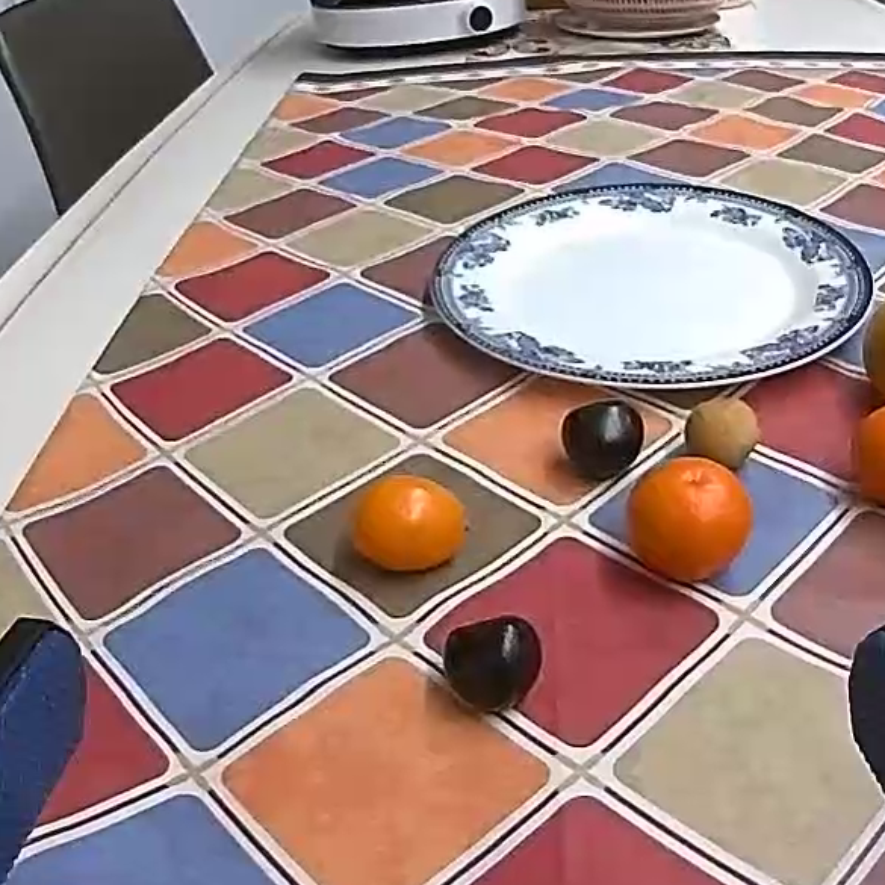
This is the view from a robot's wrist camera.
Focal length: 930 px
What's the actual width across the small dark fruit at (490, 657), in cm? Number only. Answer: 2.7
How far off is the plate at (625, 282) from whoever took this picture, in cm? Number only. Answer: 47.0
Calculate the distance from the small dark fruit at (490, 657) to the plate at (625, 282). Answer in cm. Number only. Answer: 26.4
